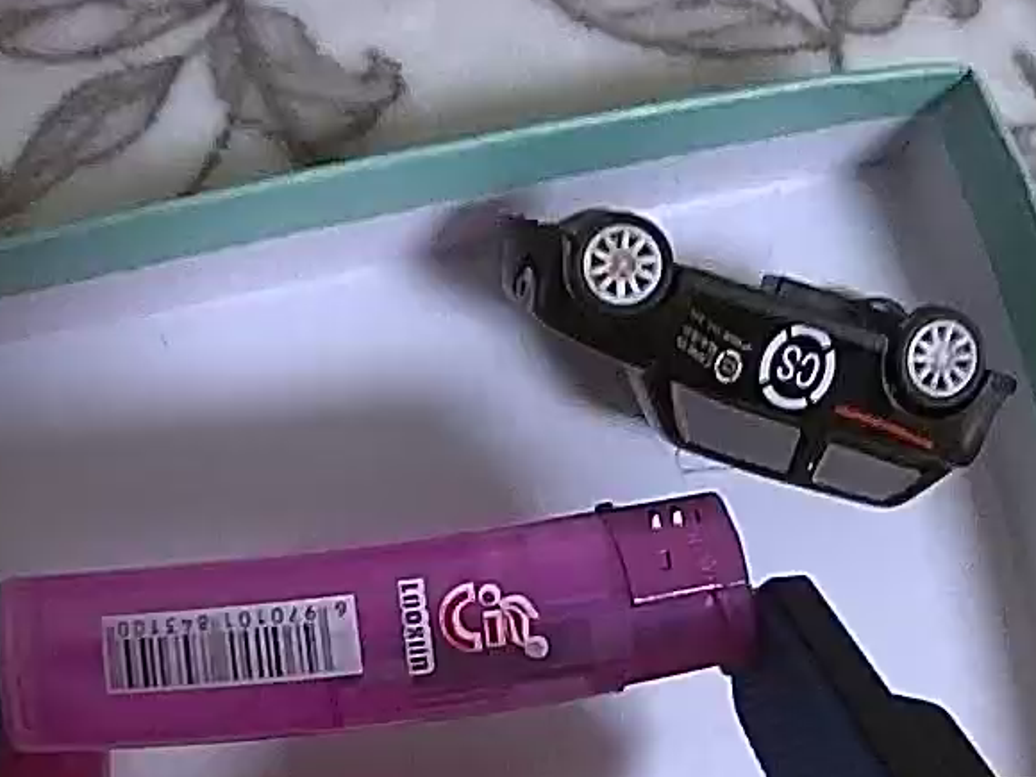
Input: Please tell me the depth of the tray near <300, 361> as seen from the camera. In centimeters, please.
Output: 16.6 cm
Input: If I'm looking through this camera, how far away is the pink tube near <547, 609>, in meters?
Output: 0.108 m
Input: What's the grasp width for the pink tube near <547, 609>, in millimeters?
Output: 18 mm
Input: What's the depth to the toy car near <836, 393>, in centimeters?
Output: 13.1 cm
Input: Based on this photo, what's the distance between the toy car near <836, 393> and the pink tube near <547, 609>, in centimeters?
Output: 5.1 cm
